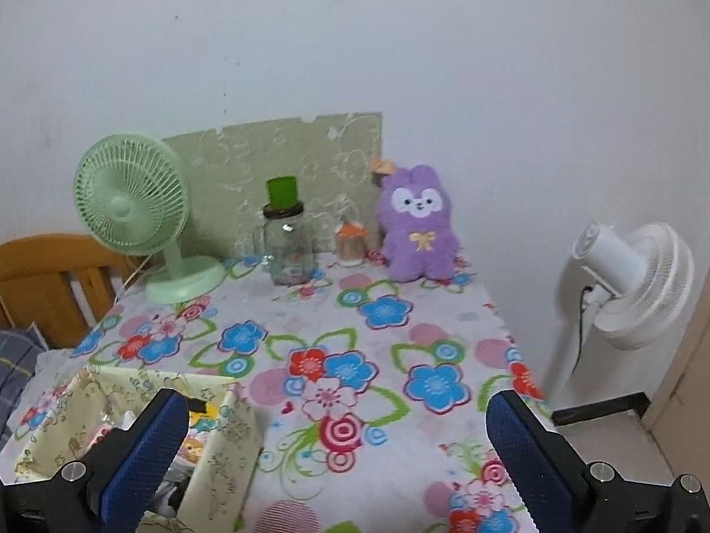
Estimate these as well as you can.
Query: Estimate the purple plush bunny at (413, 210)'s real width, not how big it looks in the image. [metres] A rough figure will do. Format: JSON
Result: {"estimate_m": 0.12}
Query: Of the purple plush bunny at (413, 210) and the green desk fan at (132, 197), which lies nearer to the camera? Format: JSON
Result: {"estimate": "green desk fan"}
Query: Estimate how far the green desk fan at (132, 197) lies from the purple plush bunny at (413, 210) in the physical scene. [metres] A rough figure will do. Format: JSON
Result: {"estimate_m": 0.47}
